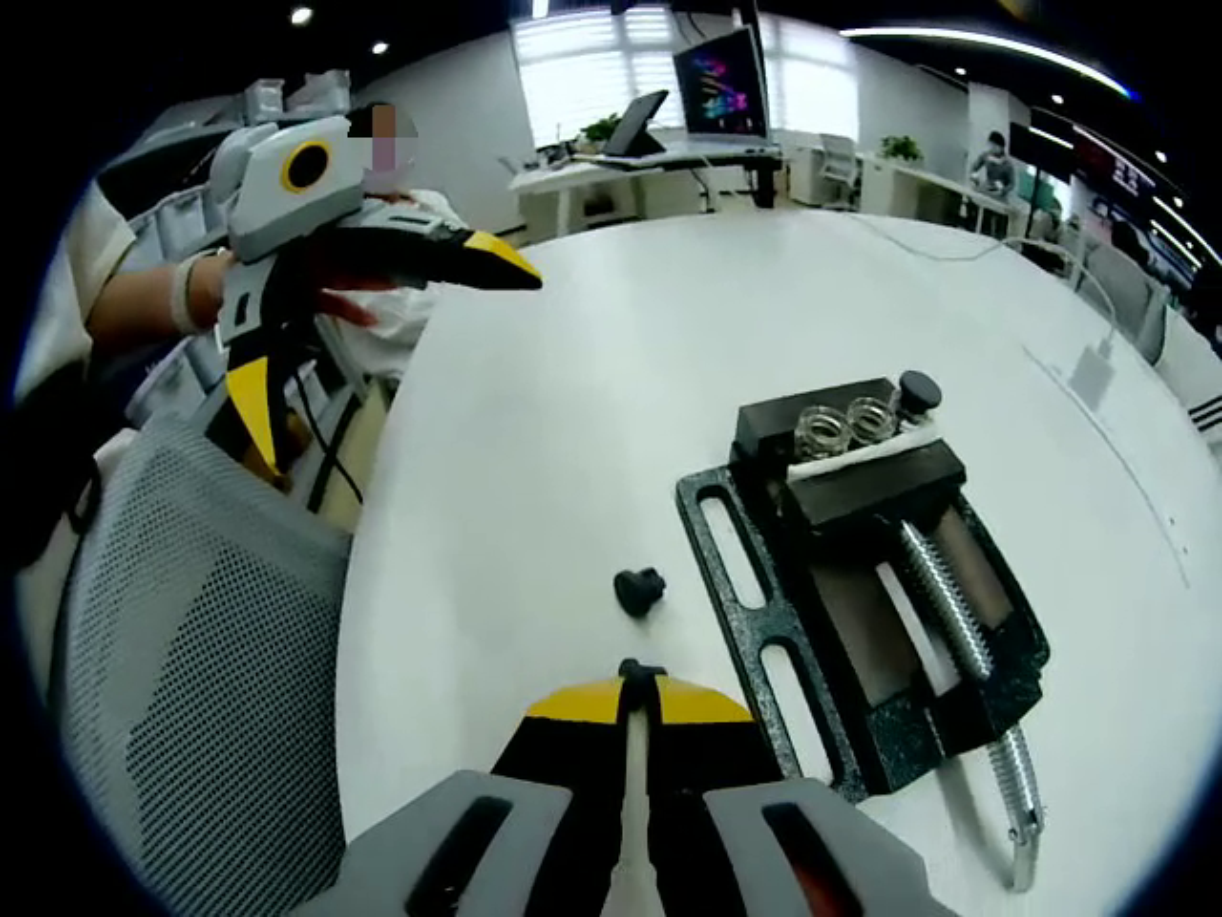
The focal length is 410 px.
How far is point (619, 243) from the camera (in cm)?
44.6
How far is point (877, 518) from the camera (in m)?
0.116
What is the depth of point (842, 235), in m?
0.424
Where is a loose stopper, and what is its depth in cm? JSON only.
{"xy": [638, 591], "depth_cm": 14.2}
